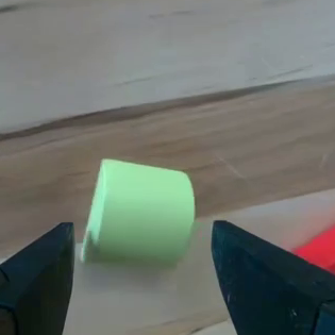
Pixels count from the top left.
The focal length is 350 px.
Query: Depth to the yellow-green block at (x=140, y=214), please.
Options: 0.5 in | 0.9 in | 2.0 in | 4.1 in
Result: 4.1 in
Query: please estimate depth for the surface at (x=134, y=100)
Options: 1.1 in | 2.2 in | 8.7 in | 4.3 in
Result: 4.3 in
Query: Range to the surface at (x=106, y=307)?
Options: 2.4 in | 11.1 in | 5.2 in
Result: 5.2 in
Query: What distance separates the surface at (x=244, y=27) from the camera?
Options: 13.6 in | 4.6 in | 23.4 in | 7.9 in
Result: 4.6 in
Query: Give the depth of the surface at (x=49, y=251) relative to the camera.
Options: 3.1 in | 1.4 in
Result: 3.1 in
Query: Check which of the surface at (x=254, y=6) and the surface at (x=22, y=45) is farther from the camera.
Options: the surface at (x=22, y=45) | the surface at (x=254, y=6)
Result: the surface at (x=254, y=6)
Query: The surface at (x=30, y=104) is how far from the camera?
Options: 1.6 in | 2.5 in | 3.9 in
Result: 3.9 in
